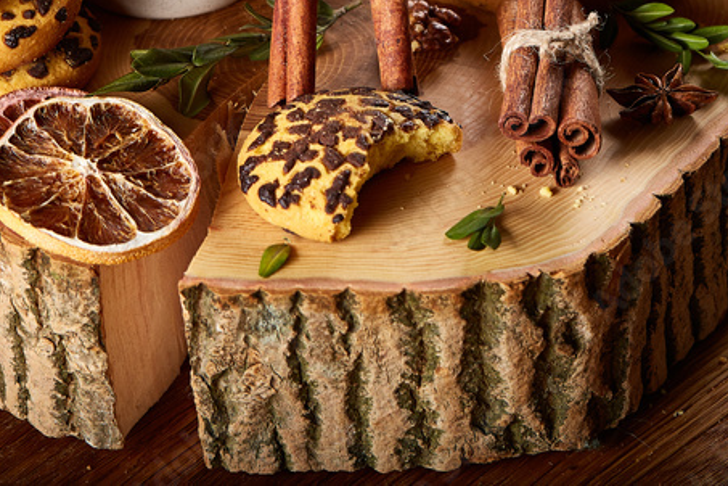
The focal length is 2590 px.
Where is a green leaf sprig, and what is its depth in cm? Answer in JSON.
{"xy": [208, 58], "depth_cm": 76.4}
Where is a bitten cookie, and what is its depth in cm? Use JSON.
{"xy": [335, 155], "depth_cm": 71.6}
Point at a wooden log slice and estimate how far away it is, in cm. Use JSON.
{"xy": [375, 292], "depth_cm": 71.0}
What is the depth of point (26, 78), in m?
0.745
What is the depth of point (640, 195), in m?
0.738
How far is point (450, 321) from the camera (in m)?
0.722
